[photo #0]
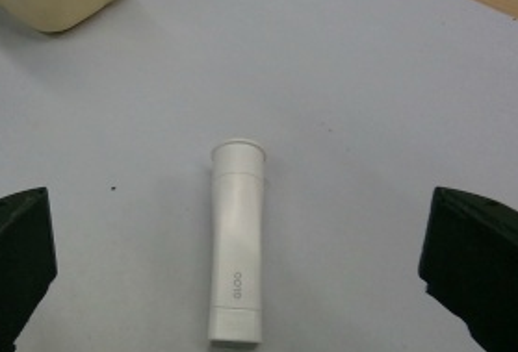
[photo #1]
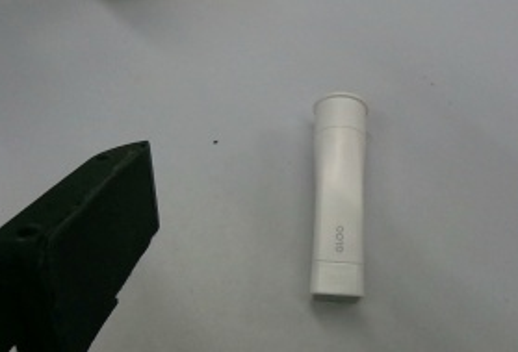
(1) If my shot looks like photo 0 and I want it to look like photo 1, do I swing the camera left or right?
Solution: Left.
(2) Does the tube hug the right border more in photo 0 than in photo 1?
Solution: No.
